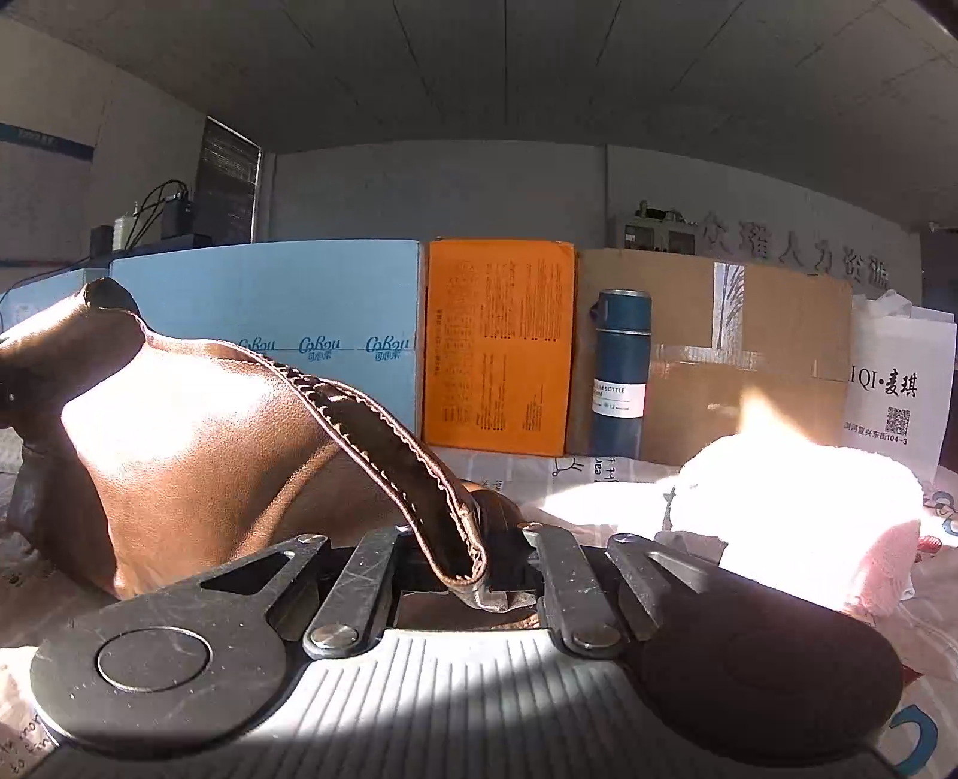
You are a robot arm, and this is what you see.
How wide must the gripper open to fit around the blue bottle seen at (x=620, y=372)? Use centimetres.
6.4 centimetres.
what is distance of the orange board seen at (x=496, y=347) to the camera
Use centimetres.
58.1 centimetres.
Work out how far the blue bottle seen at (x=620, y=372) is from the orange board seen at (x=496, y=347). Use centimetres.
17.1 centimetres.
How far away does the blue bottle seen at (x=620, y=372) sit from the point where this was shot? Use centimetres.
47.9 centimetres.
